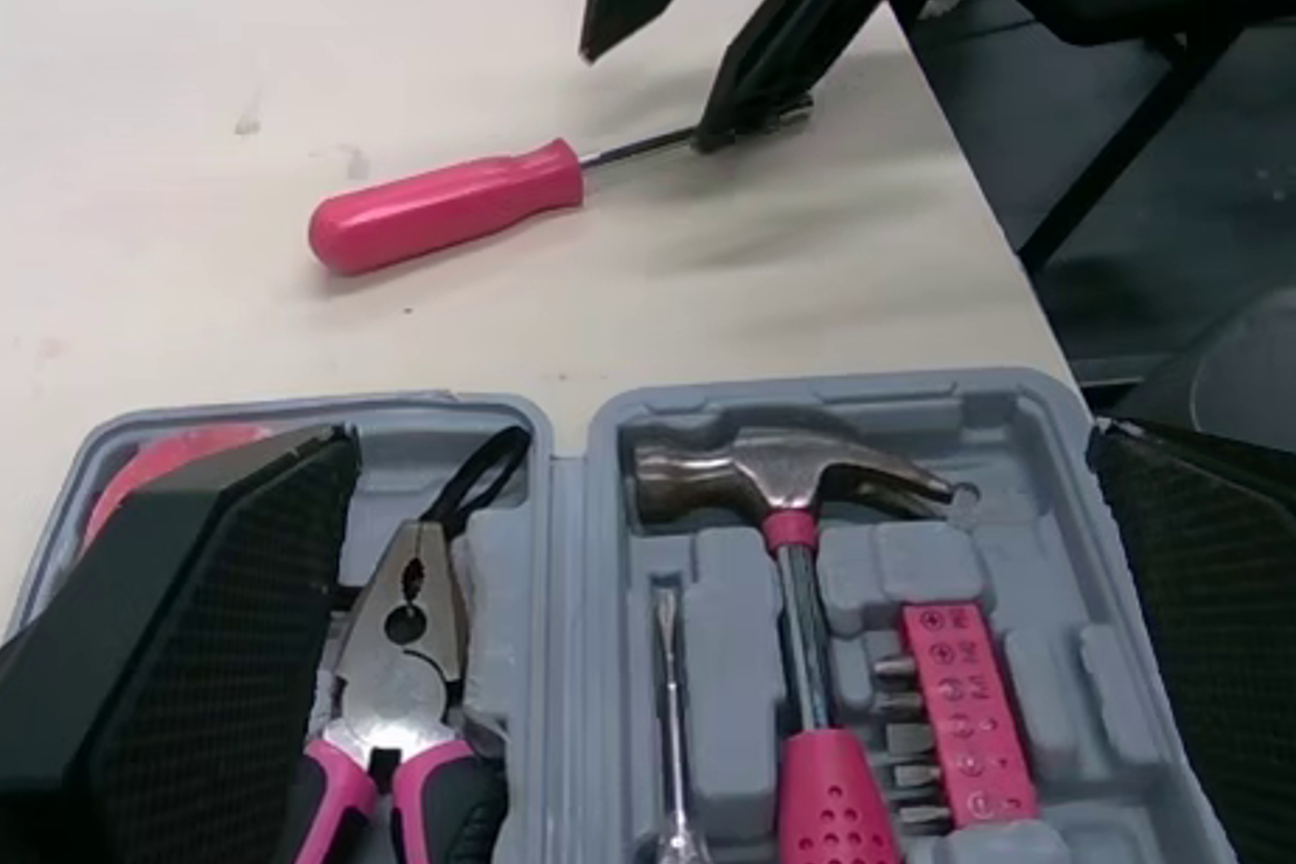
Which half of the picture (left or right) would you mask so that the pink grip stays visible? right
Which vertical line of a 3x3 composition grid lies closer to the pink grip: left or right? left
